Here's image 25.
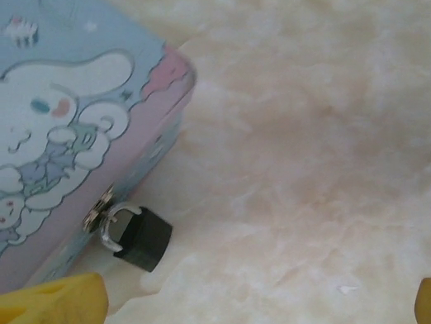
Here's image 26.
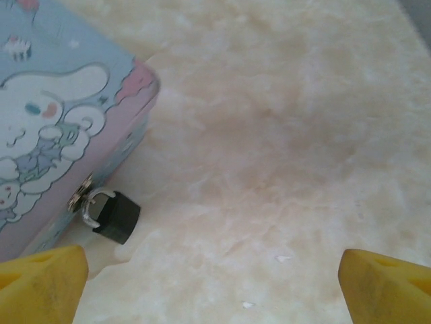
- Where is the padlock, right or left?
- Left
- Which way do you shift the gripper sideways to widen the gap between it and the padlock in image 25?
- Right
